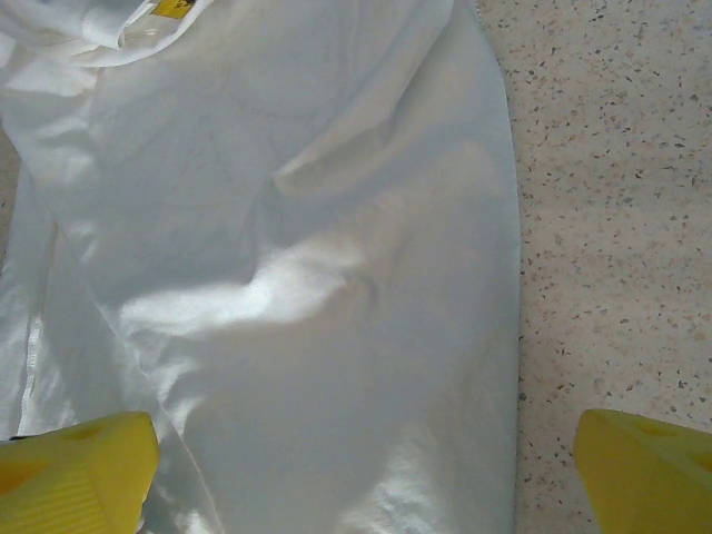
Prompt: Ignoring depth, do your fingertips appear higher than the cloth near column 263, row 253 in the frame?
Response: No.

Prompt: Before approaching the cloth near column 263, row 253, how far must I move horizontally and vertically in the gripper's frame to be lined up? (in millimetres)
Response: It's 63mm left and 42mm down in the gripper's frame.

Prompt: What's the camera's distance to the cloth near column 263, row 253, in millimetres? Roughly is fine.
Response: The cloth near column 263, row 253 sits about 282mm away.

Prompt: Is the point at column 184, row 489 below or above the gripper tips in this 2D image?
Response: The point at column 184, row 489 appears below the gripper tips in the 2D image.

